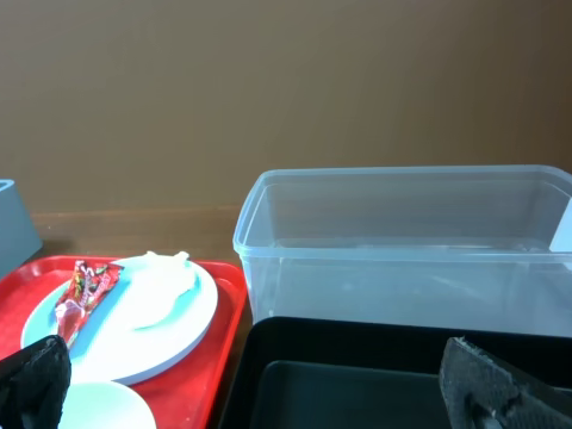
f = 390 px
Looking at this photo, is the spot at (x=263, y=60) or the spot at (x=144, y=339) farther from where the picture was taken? the spot at (x=263, y=60)
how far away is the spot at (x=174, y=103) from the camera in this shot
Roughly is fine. ~22 inches
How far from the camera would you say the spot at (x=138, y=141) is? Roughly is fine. ~23 inches
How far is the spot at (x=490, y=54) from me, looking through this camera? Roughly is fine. ~21 inches
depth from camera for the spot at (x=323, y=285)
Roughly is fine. ~12 inches
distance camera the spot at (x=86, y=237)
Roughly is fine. ~21 inches
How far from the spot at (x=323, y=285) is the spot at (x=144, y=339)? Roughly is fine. ~7 inches
